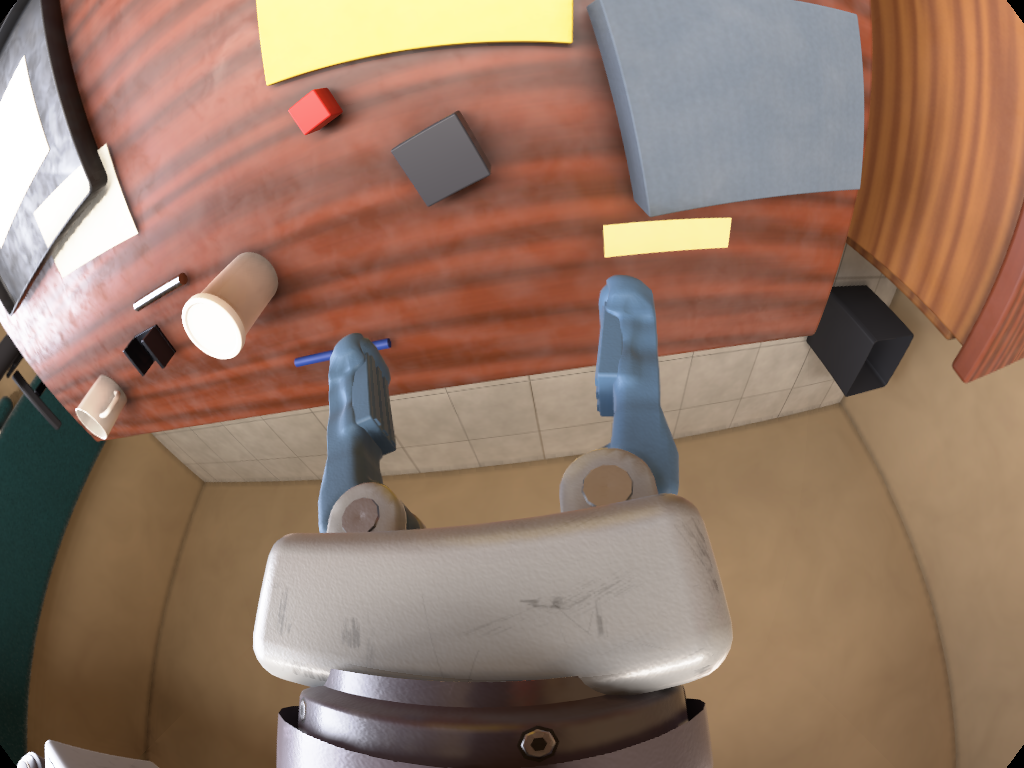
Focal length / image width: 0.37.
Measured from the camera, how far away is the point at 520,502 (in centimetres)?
181.2

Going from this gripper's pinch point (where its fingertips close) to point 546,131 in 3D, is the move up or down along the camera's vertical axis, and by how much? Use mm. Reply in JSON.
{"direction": "up", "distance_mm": 197}

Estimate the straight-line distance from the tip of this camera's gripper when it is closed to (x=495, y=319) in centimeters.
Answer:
29.9

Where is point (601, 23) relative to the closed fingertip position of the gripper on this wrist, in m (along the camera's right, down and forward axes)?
(0.074, -0.245, 0.059)

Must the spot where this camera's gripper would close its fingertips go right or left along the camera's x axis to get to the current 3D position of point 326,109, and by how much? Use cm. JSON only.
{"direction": "left", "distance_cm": 13.9}

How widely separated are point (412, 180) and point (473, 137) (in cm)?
6.1

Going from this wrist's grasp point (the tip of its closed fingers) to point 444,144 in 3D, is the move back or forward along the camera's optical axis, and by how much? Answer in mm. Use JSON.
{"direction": "forward", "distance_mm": 127}

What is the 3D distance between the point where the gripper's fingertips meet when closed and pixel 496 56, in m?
0.264

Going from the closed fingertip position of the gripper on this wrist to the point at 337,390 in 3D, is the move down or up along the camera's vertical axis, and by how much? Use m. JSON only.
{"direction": "down", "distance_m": 0.020}

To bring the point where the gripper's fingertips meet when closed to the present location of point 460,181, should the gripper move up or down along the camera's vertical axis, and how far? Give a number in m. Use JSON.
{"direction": "up", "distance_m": 0.145}

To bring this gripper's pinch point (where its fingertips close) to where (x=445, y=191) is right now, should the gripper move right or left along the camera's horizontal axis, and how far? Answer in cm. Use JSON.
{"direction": "left", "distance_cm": 4.6}

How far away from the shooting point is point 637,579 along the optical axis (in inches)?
1.56

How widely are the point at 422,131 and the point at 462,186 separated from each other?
0.057 m

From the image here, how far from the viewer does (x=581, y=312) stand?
1.353 ft

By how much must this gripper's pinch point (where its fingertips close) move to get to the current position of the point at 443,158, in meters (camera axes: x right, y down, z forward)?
(-0.045, -0.159, 0.135)

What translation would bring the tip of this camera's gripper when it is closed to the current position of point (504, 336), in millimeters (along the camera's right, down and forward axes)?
(0, -37, 312)

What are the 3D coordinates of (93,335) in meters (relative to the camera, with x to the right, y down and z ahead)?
(-0.743, -0.086, 0.366)

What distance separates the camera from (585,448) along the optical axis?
1.910m

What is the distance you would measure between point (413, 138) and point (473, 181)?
0.061m

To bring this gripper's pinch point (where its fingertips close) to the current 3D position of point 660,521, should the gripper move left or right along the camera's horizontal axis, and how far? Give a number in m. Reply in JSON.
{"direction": "right", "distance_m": 0.028}
